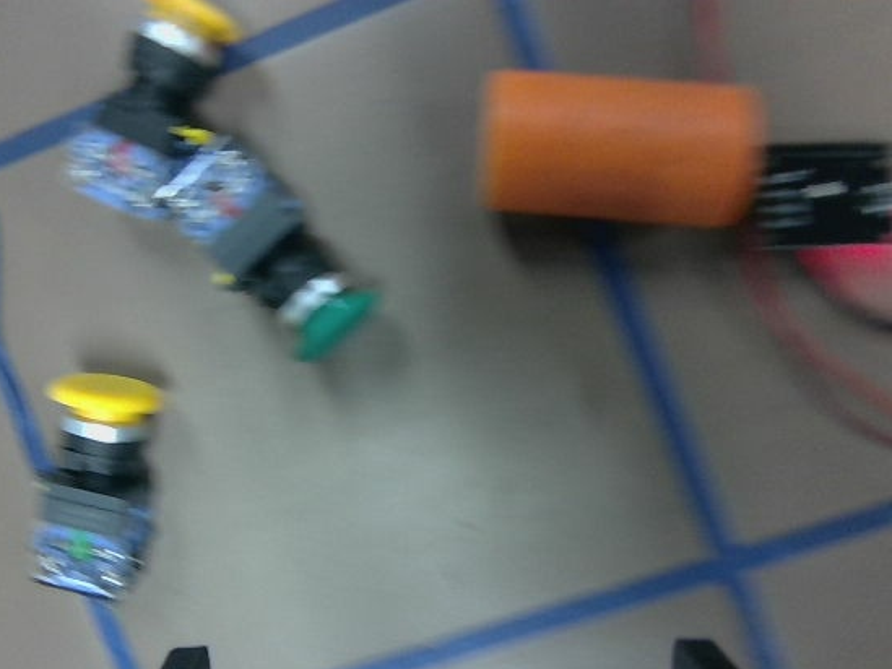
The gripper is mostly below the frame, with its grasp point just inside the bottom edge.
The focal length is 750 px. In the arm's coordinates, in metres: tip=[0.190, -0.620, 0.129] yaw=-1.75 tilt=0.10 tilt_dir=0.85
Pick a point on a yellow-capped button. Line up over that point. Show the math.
Yellow-capped button: at (114, 400)
Where the gripper would land: (440, 513)
Gap right in the picture ≈ -0.119 m
Gap up in the picture ≈ 0.049 m
Picture right, in the arm's axes = (cos(yaw), sin(yaw)) = (cos(-1.75), sin(-1.75)) = (-0.178, -0.984)
Picture up, in the arm's axes = (-sin(yaw), cos(yaw)) = (0.984, -0.178)
Move = gap right × picture right + gap up × picture up = -0.119 × (-0.178, -0.984) + 0.049 × (0.984, -0.178) = (0.069, 0.108) m
Goal = tip + move = (0.190, -0.620) + (0.069, 0.108) = (0.259, -0.512) m
Distance to move = √(0.069² + 0.108²) = 0.128 m
Lined up already (within 0.02 m)? 0.128 ≥ 0.02, so no
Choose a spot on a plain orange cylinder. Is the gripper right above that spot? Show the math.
Plain orange cylinder: at (605, 148)
Where the gripper would land: (440, 513)
Gap right in the picture ≈ 0.053 m
Gap up in the picture ≈ 0.127 m
Picture right, in the arm's axes = (cos(yaw), sin(yaw)) = (cos(-1.75), sin(-1.75)) = (-0.178, -0.984)
Picture up, in the arm's axes = (-sin(yaw), cos(yaw)) = (0.984, -0.178)
Move = gap right × picture right + gap up × picture up = 0.053 × (-0.178, -0.984) + 0.127 × (0.984, -0.178) = (0.116, -0.075) m
Goal = tip + move = (0.190, -0.620) + (0.116, -0.075) = (0.306, -0.695) m
Distance to move = √(0.116² + (-0.075)²) = 0.138 m
Lined up (within 0.02 m)? 0.138 ≥ 0.02, so no
